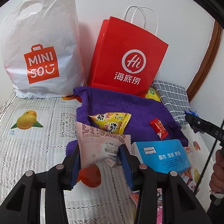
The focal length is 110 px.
line length the pale pink snack packet near <97, 146> to the small red packet near <159, 128> (millimeters) = 255
the pale pink snack packet near <97, 146> distance from lens (millimeters) = 105
the yellow triangular packet near <111, 123>/the small red packet near <159, 128> closer to camera = yellow triangular packet
the yellow triangular packet near <111, 123> ↔ the spot at pixel <64, 85> distance (millimeters) = 170
the spot at pixel <149, 148> depth estimate (millimeters) = 180
farther of the spot at pixel <133, 88> and the spot at pixel <37, 189> = spot at pixel <133, 88>
